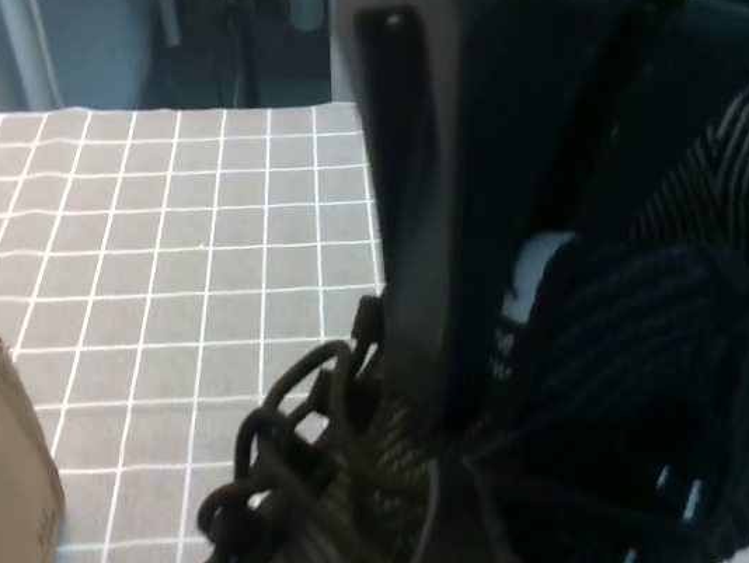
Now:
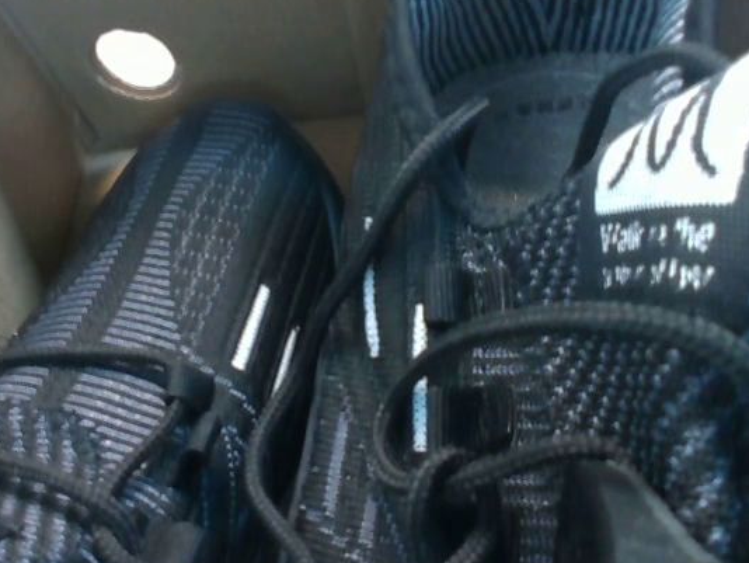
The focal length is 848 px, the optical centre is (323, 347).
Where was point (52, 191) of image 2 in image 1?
out of view
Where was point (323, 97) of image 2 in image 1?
out of view
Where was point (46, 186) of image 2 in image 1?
out of view
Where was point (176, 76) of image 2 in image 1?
out of view
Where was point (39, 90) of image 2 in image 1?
out of view
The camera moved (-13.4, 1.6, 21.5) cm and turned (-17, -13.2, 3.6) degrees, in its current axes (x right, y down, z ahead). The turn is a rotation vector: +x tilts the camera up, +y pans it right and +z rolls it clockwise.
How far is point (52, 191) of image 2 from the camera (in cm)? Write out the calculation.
Match in image 1: out of view, so can't triangulate
Estimated depth ≈ 26.3 cm
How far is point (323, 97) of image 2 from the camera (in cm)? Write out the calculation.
Match in image 1: out of view, so can't triangulate
Estimated depth ≈ 25.6 cm
